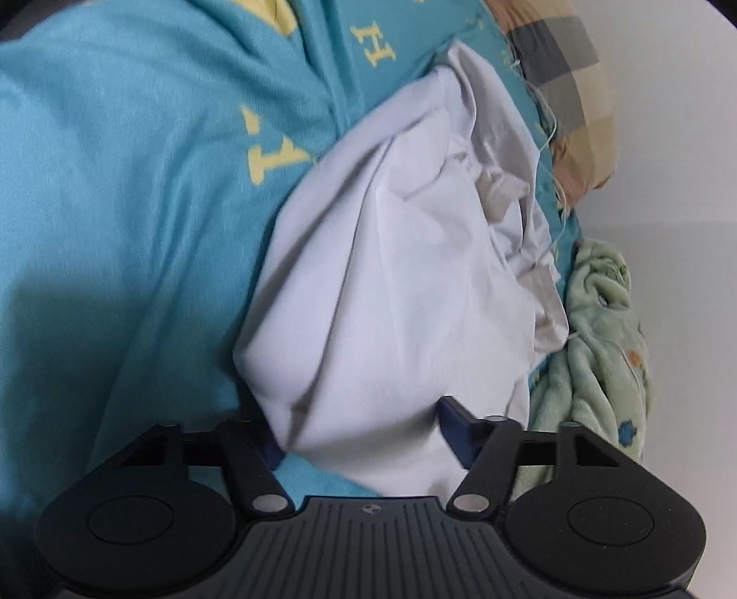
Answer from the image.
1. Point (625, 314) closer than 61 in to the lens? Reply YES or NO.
YES
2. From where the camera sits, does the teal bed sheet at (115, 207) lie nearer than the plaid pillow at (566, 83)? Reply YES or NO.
YES
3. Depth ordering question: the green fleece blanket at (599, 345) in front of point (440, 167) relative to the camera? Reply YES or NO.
NO
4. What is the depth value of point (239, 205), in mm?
140
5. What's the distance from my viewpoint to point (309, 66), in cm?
16.2
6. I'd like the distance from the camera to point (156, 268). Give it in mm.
111
